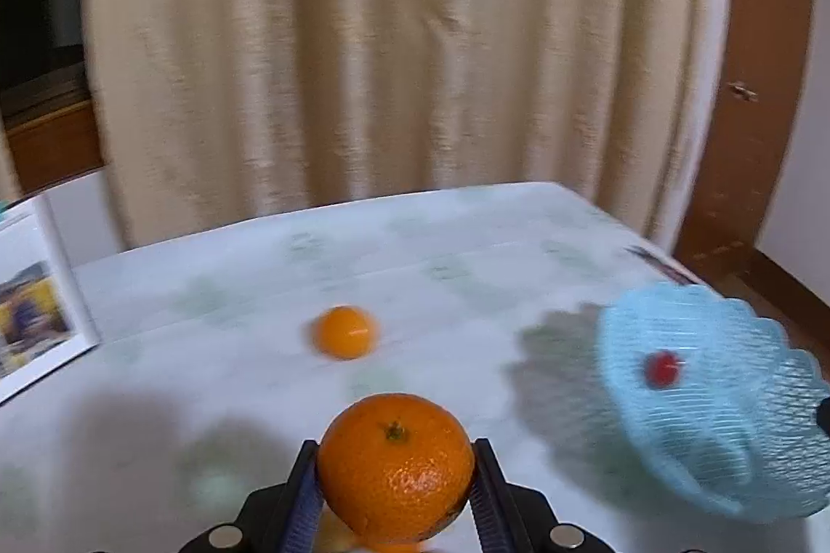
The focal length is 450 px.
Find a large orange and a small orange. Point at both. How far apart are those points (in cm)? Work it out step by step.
Large orange: pixel (394, 462), depth ≈ 9.8 cm
Small orange: pixel (346, 331), depth ≈ 30.6 cm
Difference in the image plane ≈ 4.6 cm
Depth difference = 30.6 - 9.8 = 20.8 cm
Total distance = √(difference in the image plane² + depth difference²) = √(4.6² + 20.8²) = 21.3 cm
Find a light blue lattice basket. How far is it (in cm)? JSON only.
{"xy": [733, 440], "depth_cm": 25.1}
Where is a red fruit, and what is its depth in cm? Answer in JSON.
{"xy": [661, 367], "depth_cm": 28.2}
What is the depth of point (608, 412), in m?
0.284
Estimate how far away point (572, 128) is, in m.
0.788
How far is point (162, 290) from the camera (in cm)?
38.2
